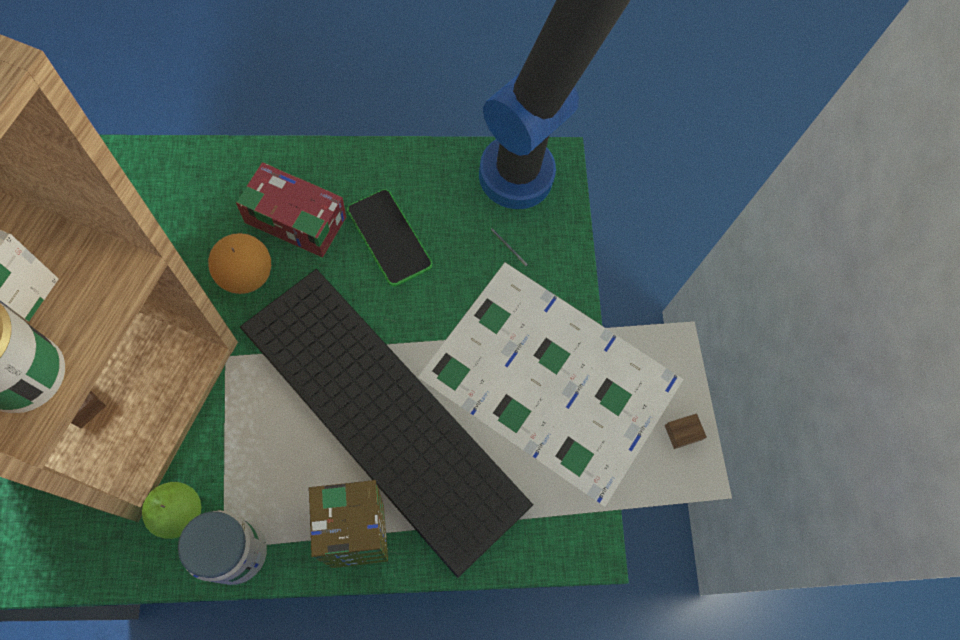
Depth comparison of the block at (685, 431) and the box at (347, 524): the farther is the block.
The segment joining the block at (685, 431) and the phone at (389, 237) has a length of 48.5cm.
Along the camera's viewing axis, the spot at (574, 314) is 109.7cm out.
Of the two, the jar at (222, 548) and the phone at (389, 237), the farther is the phone.
